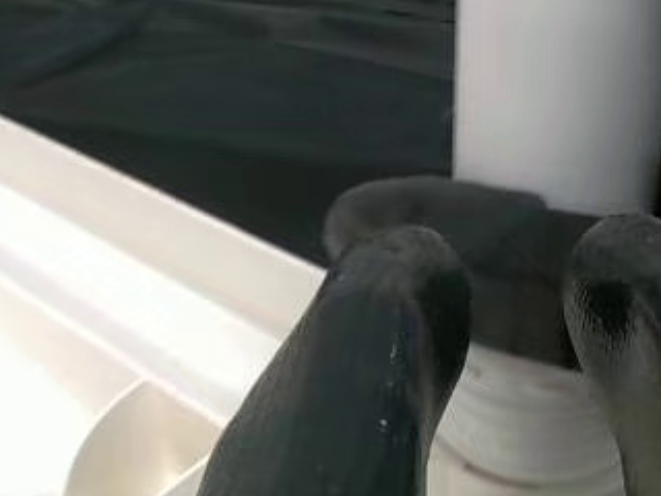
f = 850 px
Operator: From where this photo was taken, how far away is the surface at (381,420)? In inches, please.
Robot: The surface at (381,420) sits about 2.5 in away.
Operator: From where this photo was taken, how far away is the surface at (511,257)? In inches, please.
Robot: The surface at (511,257) sits about 5.0 in away.
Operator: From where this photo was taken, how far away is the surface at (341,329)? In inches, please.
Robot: The surface at (341,329) sits about 2.9 in away.
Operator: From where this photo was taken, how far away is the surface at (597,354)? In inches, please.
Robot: The surface at (597,354) sits about 3.5 in away.
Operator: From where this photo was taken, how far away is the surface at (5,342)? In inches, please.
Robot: The surface at (5,342) sits about 9.5 in away.
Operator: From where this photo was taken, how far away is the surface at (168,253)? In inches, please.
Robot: The surface at (168,253) sits about 9.6 in away.
